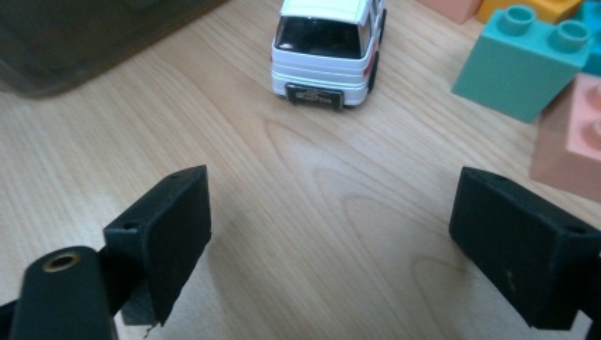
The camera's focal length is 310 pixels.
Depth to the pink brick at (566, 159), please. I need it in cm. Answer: Approximately 9.5 cm.
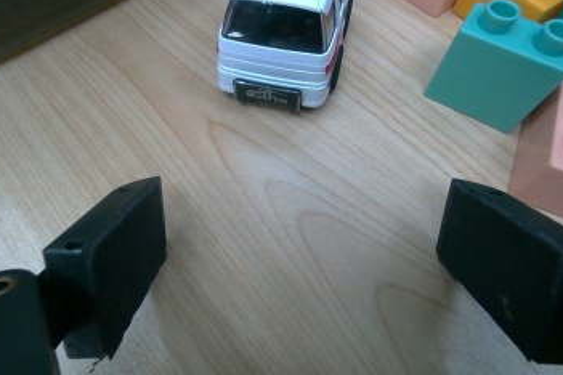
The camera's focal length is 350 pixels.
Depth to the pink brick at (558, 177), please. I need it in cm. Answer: Approximately 9.4 cm.
